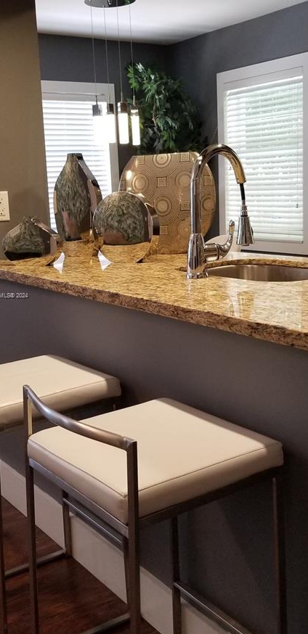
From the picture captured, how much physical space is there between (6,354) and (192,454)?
63.1 inches

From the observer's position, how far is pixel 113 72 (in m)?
6.30

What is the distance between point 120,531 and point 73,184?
1.56m

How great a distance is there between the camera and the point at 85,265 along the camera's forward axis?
2426 mm

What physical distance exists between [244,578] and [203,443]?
1.39 ft

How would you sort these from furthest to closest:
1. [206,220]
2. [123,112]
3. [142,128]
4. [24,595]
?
[142,128] → [123,112] → [206,220] → [24,595]

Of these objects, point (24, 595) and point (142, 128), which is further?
point (142, 128)

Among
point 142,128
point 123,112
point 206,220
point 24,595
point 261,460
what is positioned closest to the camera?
point 261,460

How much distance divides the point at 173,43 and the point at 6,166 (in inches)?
165

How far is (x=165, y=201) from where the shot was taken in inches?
98.3

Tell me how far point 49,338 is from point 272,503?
1.19 m

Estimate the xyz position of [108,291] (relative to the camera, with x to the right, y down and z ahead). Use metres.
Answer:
(-0.12, -0.07, 1.76)

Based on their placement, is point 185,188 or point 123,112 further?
point 123,112

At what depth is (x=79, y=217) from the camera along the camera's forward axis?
2.47 m

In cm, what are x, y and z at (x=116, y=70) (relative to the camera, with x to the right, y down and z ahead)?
(-35, -230, 631)

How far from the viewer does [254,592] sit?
1.54m

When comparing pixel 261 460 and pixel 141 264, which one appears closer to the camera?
pixel 261 460

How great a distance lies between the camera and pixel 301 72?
514cm

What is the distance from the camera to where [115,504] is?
3.87ft

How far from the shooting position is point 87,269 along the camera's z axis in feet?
7.56

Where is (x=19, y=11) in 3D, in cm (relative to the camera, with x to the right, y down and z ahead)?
(-56, -127, 281)

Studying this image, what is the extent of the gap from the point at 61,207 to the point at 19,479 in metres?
1.04

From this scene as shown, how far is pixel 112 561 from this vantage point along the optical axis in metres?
2.06
